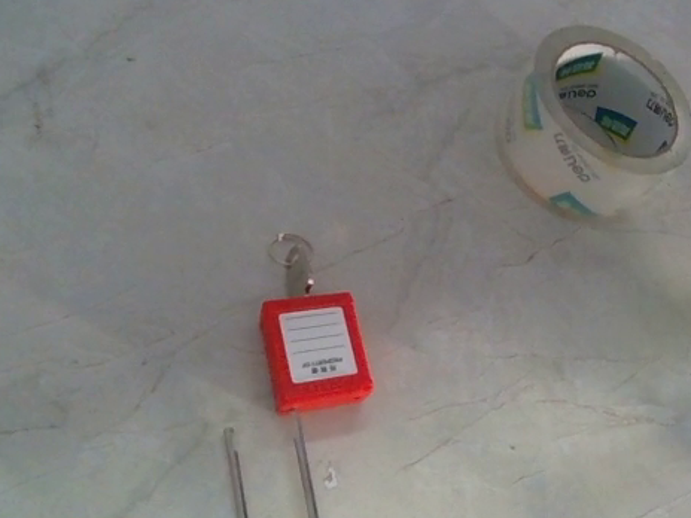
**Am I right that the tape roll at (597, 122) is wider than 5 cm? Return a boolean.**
true

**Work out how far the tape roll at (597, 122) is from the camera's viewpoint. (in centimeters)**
approximately 37.6 cm

